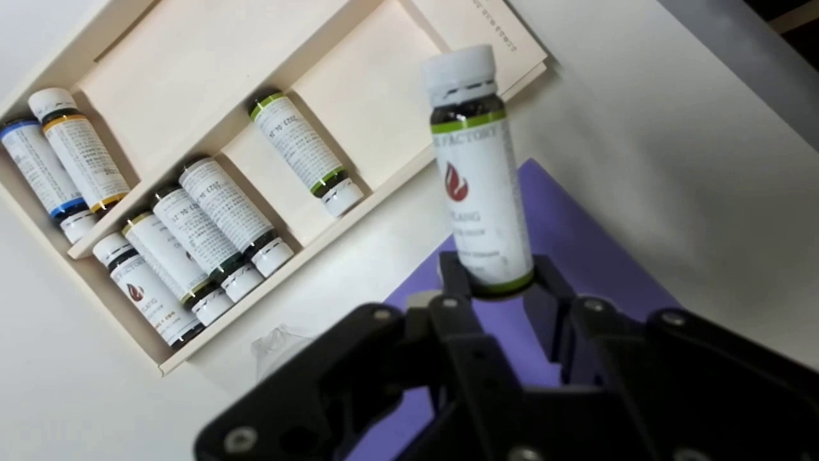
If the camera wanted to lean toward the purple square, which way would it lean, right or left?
Right
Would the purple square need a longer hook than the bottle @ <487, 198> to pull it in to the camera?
Yes
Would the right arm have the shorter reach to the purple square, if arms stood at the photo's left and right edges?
Yes
